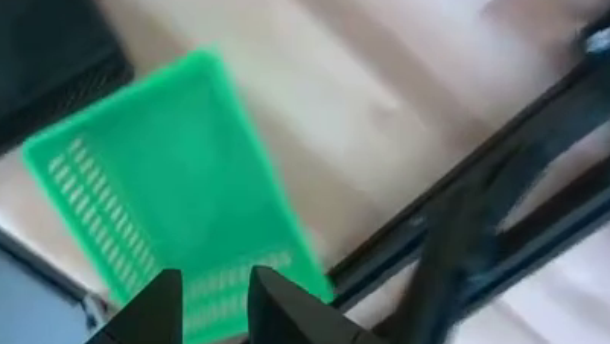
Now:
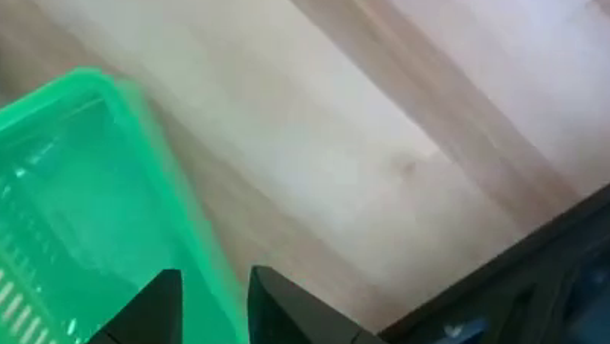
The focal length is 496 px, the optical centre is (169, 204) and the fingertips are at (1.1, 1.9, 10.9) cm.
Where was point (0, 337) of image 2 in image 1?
[123, 248]
